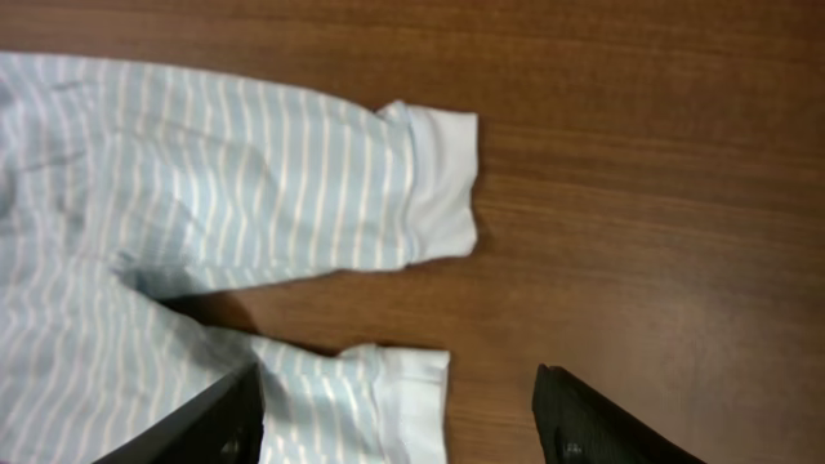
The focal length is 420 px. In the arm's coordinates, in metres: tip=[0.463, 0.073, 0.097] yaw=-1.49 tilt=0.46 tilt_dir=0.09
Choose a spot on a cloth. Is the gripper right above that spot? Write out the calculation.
Cloth: at (199, 181)
Going straight down, the gripper lands at: (410, 310)
Gap right in the image ≈ -0.105 m
Gap up in the image ≈ 0.063 m
Image right, in the arm's axes = (cos(yaw), sin(yaw)) = (cos(-1.49), sin(-1.49)) = (0.081, -0.997)
Image up, in the arm's axes = (-sin(yaw), cos(yaw)) = (0.997, 0.081)
Move = gap right · image right + gap up · image up = -0.105 · (0.081, -0.997) + 0.063 · (0.997, 0.081) = (0.054, 0.110) m
New position = tip + move = (0.463, 0.073) + (0.054, 0.110) = (0.517, 0.183) m
Length of the move = √(0.054² + 0.110²) = 0.123 m
Lined up (within 0.02 m)? 0.123 ≥ 0.02, so no
